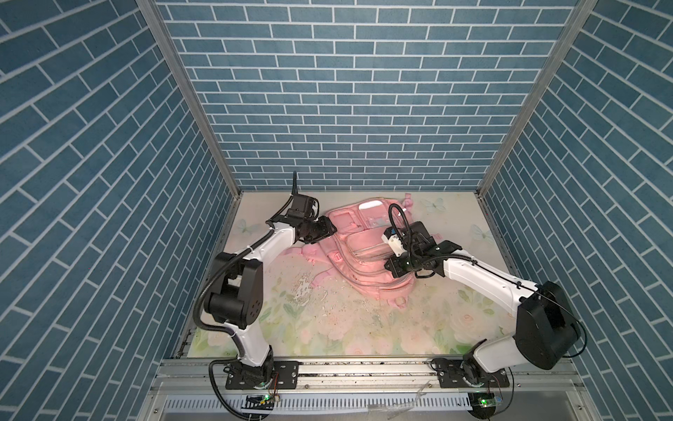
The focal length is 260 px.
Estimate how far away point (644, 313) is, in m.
0.586
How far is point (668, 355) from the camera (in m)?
0.541
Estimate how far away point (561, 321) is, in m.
0.451
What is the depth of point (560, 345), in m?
0.446
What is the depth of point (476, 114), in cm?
98.2
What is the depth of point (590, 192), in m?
0.711
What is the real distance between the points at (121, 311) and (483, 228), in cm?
125.3
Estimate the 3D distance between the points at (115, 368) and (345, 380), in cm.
57.4
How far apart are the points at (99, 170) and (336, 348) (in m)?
0.765
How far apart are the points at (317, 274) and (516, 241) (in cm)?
80.1
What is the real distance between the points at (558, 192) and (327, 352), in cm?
88.8
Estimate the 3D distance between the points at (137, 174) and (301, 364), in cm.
70.5
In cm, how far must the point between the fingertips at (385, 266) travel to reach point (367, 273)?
6.7
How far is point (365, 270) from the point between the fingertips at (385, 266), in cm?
6.9
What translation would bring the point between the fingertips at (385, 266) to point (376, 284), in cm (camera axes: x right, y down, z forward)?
-3.1, 6.2, 0.2
